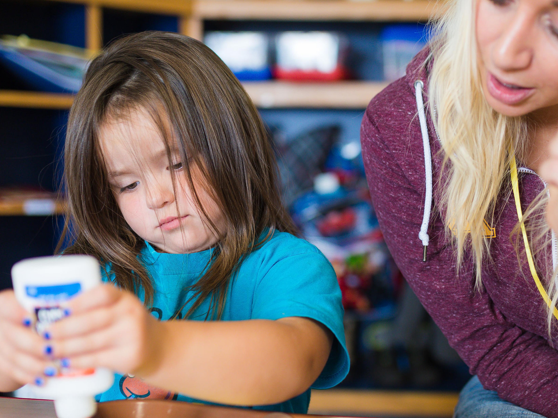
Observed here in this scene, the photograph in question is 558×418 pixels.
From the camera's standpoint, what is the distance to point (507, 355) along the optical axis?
101 centimetres

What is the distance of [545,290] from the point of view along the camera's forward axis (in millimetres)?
937

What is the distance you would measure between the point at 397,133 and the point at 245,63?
5.04 feet

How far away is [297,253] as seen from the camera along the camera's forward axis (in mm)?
950

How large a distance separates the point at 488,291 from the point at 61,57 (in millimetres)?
1641

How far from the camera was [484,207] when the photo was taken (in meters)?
0.93

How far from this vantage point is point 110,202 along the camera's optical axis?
1061mm

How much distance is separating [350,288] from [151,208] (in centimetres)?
162

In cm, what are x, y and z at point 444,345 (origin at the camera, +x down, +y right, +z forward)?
(49, 59, 244)

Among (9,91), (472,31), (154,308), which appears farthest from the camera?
(9,91)

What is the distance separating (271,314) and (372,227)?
1658 mm

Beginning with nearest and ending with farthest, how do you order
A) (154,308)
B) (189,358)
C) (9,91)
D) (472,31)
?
(189,358)
(472,31)
(154,308)
(9,91)

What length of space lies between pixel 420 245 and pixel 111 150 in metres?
0.46

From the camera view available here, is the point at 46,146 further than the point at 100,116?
Yes

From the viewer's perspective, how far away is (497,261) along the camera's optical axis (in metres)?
0.98

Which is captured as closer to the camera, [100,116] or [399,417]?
[100,116]

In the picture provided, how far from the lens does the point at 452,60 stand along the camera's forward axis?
92 cm

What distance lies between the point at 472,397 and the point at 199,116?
601 millimetres

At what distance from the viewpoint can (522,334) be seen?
40.7 inches

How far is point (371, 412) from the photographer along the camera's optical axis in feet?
8.43

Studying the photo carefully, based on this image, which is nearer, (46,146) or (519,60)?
(519,60)

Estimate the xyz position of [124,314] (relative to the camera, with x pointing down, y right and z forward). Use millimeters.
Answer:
(83, -120, 561)

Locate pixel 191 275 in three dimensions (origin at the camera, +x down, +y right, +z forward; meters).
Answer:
(0.09, -0.12, 1.01)
